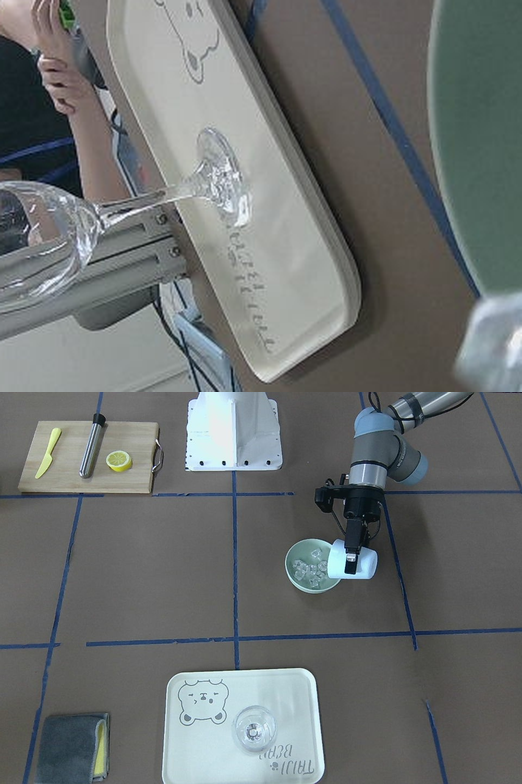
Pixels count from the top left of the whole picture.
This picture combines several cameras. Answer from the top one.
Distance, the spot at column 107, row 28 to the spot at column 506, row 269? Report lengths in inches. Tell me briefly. I get 18.9 inches.
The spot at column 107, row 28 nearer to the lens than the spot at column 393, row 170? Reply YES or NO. NO
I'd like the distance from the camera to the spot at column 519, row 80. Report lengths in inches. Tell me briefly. 6.8 inches or so.
